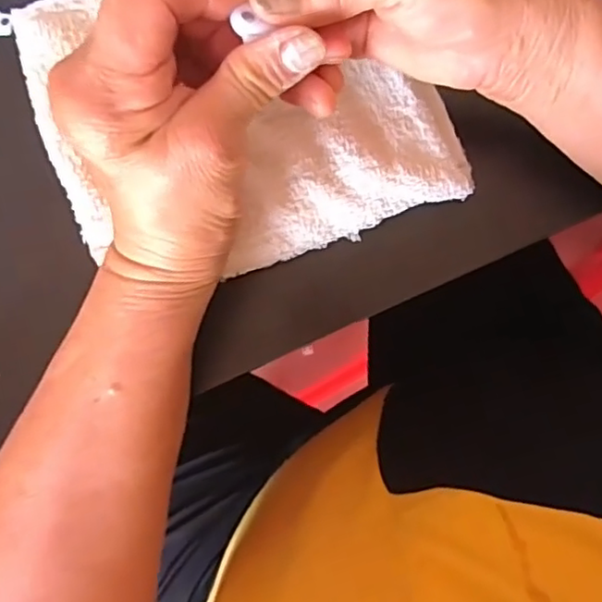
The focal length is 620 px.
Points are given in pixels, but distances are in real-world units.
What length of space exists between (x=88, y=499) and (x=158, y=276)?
0.091m

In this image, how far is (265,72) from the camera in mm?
224

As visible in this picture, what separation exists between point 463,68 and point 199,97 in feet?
0.378

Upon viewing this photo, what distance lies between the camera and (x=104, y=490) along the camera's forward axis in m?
0.265

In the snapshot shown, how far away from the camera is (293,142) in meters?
0.311

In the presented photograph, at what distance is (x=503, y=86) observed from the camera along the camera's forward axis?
0.258m

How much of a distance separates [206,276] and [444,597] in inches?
5.94

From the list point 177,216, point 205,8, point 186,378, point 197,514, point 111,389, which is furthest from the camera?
point 197,514

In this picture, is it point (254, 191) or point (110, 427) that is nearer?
point (110, 427)

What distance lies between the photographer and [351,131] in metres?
0.302

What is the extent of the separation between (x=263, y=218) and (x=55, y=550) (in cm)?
16.0

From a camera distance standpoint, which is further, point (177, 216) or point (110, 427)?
point (110, 427)

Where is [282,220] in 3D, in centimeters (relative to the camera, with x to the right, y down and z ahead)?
(-0.8, -4.2, 30.4)

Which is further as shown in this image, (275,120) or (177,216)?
(275,120)

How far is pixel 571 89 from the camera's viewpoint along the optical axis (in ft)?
0.809

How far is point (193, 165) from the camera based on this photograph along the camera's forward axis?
0.721 ft

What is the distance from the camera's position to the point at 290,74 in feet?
0.755

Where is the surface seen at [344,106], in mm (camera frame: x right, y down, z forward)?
(23, -102, 307)

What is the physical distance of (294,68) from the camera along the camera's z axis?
0.743 feet

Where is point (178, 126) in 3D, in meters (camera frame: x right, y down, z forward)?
(-0.042, -0.062, 0.214)

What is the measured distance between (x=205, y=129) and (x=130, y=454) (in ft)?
0.446

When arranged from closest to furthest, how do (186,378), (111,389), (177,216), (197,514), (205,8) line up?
(205,8) → (177,216) → (111,389) → (186,378) → (197,514)

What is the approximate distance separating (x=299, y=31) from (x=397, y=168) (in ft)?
0.326
